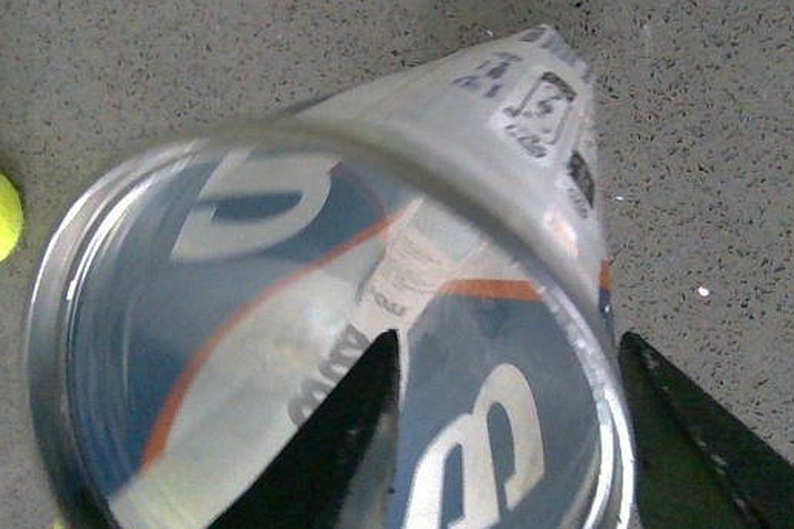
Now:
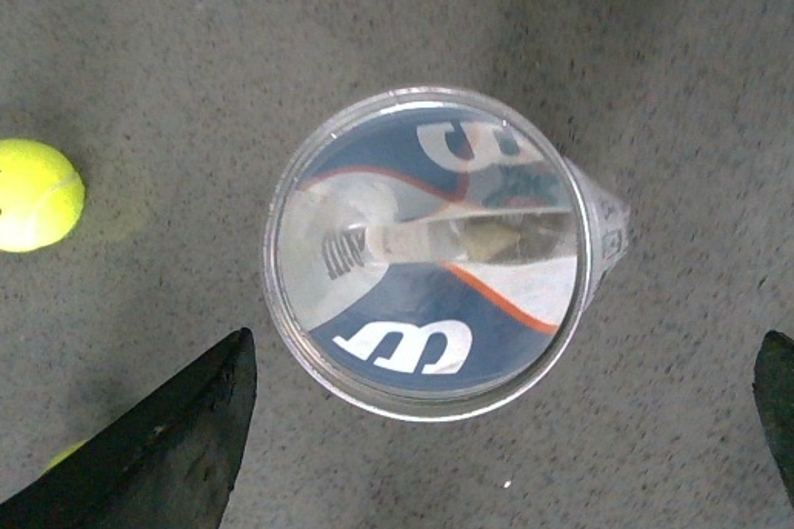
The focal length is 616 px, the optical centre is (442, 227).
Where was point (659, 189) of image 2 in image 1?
[711, 79]
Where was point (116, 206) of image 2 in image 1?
[59, 206]
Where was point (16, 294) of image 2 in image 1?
out of view
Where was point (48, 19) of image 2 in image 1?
out of view
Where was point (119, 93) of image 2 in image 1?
[22, 70]
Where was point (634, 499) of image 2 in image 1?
hidden
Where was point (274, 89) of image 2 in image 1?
[197, 32]
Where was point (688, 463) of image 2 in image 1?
[781, 410]
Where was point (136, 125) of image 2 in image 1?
[52, 106]
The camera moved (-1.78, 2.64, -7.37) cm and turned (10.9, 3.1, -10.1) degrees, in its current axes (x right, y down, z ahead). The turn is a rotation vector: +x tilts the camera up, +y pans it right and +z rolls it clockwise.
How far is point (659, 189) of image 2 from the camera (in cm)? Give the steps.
Match in image 1: (711, 79)
Lens distortion: small
Without the rotation = (711, 79) rotated by (-10.9, -3.1, 10.1) degrees = (678, 244)
Shift in y = 244 - 189 = 55 px
Pixels from centre = 244 - 227 = 17 px
Depth = (focal length * move down - pixels from centre * move ahead) / shift = (616 * 2.64 - 17 * (-7.37)) / 55 = (1626.24 - (-125.29)) / 55 = 1751.53 / 55 = 31.8 cm
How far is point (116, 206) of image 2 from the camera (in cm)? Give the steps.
Match in image 1: (59, 206)
Lens distortion: small
Without the rotation = (59, 206) rotated by (-10.9, -3.1, 10.1) degrees = (10, 252)
Shift in x = 10 - 116 = -106 px
Pixels from centre = 10 - 442 = -432 px
Depth = (focal length * move right - pixels from centre * move ahead) / shift = (616 * (-1.78) - (-432) * (-7.37)) / (-106) = (-1096.48 - 3183.84) / (-106) = -4280.32 / (-106) = 40.4 cm
